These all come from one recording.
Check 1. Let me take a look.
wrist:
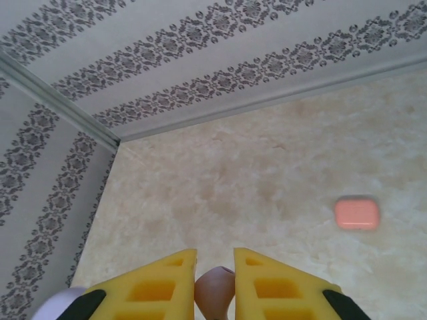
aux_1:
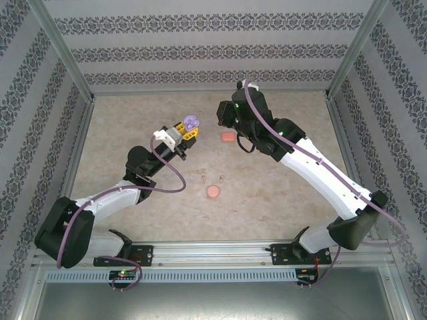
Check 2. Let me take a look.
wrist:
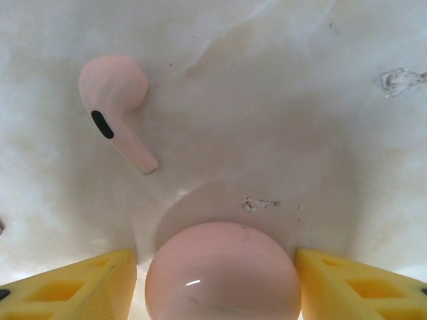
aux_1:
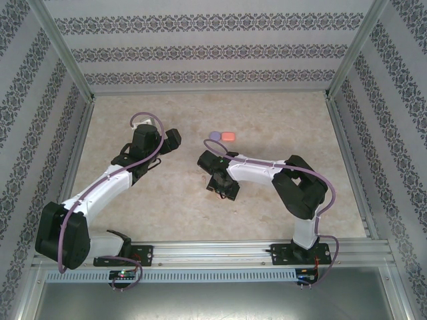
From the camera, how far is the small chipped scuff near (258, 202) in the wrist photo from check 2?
About 8.4 centimetres.
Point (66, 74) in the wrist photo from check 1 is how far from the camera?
64.8 centimetres from the camera.
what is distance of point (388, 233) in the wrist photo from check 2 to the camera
Roughly 8.5 centimetres.
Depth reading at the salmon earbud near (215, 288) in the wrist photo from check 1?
Somewhere near 9.0 centimetres.
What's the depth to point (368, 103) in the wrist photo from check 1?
Its depth is about 48.1 centimetres.
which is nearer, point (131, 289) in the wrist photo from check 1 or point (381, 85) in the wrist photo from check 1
Closer: point (131, 289) in the wrist photo from check 1
